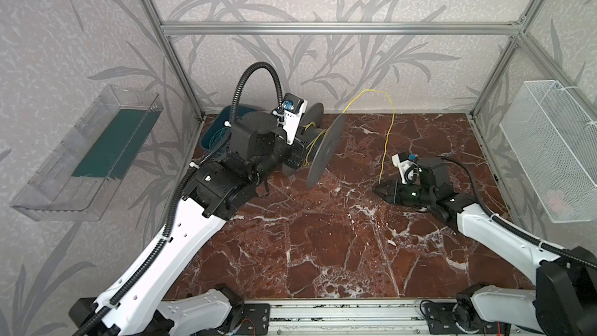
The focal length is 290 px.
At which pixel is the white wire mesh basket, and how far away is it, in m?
(578, 170), 0.632 m
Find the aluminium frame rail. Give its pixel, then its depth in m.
(169, 30), 0.959 m
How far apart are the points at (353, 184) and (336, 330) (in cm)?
43.5
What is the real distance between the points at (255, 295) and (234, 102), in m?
0.60
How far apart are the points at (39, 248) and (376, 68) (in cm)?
106.3
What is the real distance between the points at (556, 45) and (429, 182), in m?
0.61
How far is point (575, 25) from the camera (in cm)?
79.3
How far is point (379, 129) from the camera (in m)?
1.18
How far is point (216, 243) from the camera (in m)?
0.88
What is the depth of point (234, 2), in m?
0.92
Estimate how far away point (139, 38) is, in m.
0.89
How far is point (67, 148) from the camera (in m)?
0.64
